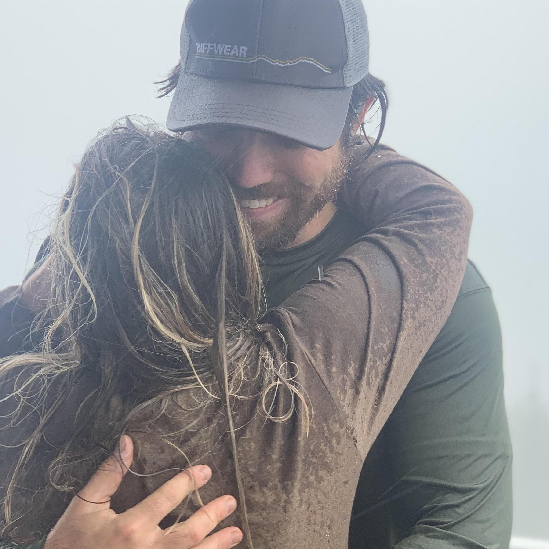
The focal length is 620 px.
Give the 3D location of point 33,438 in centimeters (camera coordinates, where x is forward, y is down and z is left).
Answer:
(66, 18, 26)

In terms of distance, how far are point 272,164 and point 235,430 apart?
38cm

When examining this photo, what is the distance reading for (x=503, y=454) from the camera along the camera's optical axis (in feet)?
2.80

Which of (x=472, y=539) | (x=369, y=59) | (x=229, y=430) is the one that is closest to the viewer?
(x=229, y=430)

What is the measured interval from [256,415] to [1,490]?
1.06ft

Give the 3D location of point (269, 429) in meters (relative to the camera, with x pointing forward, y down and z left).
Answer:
(0.63, 0.16, 0.01)

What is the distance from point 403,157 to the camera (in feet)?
3.06

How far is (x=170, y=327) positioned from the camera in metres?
0.65

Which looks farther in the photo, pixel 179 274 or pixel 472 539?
pixel 472 539

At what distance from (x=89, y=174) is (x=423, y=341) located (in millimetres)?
440

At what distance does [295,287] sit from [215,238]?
9.1 inches

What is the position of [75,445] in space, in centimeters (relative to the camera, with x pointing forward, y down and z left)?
(66, 18, 21)

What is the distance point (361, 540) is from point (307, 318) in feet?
1.24

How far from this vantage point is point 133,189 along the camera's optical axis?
0.67 meters

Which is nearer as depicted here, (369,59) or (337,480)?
(337,480)

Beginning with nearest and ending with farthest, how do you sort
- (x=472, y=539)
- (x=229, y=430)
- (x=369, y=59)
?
1. (x=229, y=430)
2. (x=472, y=539)
3. (x=369, y=59)

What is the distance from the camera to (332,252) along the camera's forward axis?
0.90 m

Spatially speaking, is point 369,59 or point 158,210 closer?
point 158,210

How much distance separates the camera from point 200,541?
0.64 metres

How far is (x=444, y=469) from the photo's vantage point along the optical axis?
0.81 m

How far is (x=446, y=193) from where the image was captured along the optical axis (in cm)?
85

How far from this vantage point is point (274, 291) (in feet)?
2.90

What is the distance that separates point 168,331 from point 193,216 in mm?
127
